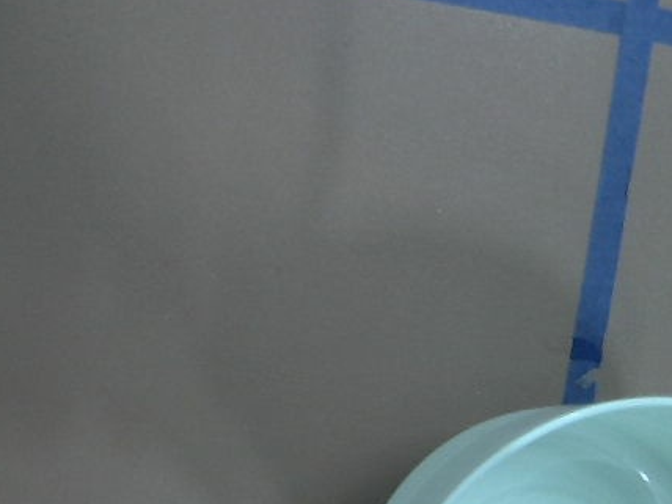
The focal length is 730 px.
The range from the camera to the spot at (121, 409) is 19.9 cm.
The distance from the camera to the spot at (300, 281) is 20.5 cm.
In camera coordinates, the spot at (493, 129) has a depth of 21.1 cm.
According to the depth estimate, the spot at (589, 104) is 21.5 cm from the camera.
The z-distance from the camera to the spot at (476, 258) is 21.1 cm.
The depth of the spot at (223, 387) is 20.3 cm.
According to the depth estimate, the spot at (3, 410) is 19.5 cm from the camera.
